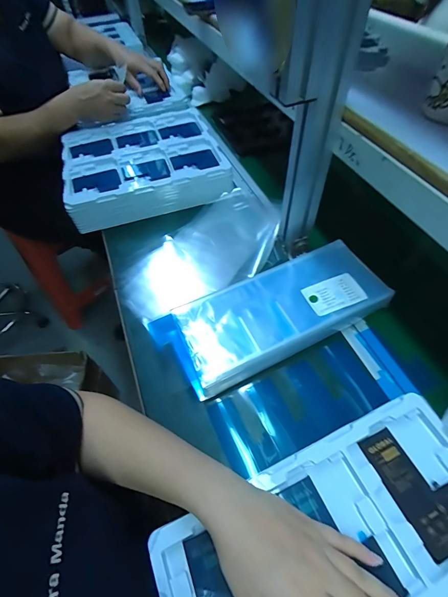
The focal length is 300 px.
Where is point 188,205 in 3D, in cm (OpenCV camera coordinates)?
(-7.2, -19.2, 62.1)

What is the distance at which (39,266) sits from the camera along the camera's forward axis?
1316 millimetres

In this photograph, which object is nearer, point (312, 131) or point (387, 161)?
point (387, 161)

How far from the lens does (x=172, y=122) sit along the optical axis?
72.1cm

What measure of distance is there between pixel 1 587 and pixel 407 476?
0.340 m

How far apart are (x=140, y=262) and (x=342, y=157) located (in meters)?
0.360

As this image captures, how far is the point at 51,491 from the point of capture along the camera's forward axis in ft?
0.723

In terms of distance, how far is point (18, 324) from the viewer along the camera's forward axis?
1.233 m

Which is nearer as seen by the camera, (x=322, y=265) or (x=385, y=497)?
(x=385, y=497)

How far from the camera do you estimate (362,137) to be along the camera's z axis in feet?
1.128

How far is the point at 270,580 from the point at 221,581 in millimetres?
67

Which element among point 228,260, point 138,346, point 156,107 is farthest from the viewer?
point 156,107

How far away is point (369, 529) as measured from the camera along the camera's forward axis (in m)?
0.284

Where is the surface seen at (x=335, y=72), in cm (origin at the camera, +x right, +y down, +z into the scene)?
(11.9, -24.1, 32.2)

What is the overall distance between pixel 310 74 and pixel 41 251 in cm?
129.8

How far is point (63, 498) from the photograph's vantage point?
228 mm

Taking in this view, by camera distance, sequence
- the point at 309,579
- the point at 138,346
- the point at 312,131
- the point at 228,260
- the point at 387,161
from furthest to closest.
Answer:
the point at 228,260 → the point at 138,346 → the point at 312,131 → the point at 387,161 → the point at 309,579

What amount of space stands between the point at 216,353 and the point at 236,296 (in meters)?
0.092

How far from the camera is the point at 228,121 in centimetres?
80.3

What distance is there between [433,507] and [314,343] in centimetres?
20.8

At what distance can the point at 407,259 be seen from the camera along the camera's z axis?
755 millimetres

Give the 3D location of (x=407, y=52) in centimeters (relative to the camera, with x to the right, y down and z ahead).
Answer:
(27.7, -37.1, 45.6)

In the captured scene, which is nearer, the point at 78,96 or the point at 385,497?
the point at 385,497
